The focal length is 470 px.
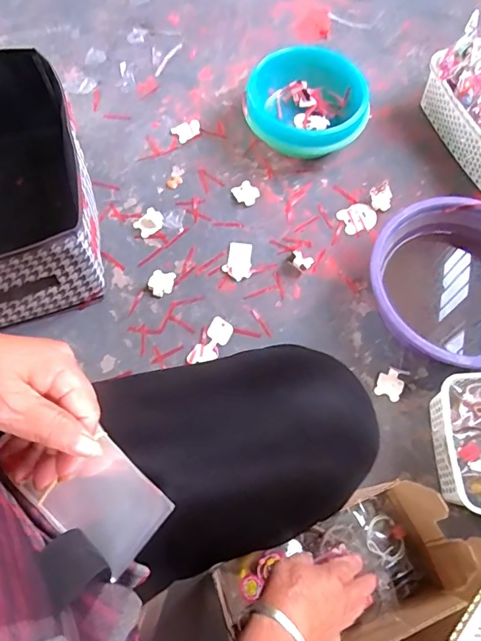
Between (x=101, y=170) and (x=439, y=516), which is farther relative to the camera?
(x=101, y=170)

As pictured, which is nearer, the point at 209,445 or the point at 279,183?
the point at 209,445

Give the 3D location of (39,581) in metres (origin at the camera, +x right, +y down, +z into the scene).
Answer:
(-0.095, 0.124, 0.223)

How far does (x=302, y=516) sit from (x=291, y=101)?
832 millimetres

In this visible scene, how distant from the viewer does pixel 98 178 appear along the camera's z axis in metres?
0.93

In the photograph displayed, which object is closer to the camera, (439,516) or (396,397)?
(439,516)

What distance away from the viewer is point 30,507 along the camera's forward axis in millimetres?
306

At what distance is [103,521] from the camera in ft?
1.02

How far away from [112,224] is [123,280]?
120mm

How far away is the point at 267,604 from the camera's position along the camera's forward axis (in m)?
0.38

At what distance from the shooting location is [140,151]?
0.94 m

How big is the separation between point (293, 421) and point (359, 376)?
49.1 centimetres

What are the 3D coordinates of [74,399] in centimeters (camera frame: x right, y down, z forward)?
(-10.1, 4.8, 28.6)

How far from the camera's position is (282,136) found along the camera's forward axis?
0.89 meters

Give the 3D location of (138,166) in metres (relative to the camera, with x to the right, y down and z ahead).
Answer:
(-0.203, -0.307, 0.935)

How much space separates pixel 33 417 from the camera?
0.27 meters

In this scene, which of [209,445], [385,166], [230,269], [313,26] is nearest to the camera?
[209,445]

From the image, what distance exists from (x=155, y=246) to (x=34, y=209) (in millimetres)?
214

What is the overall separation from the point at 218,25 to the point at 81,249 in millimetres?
708

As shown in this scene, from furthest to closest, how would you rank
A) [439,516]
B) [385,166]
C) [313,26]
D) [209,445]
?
[313,26]
[385,166]
[439,516]
[209,445]

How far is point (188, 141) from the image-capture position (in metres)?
0.96

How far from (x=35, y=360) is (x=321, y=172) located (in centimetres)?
78.3

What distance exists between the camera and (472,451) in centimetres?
64.7
